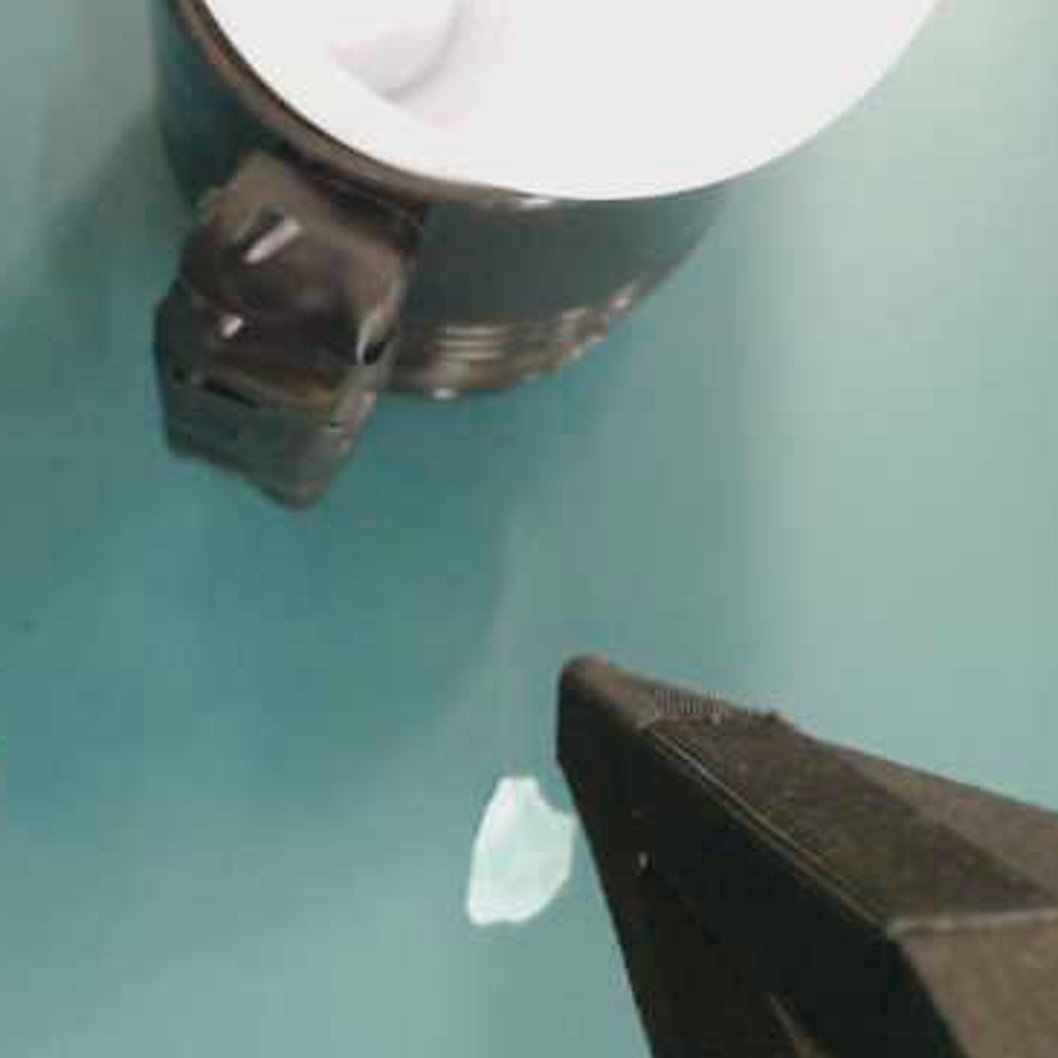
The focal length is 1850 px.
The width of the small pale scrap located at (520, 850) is 1.2 centimeters.
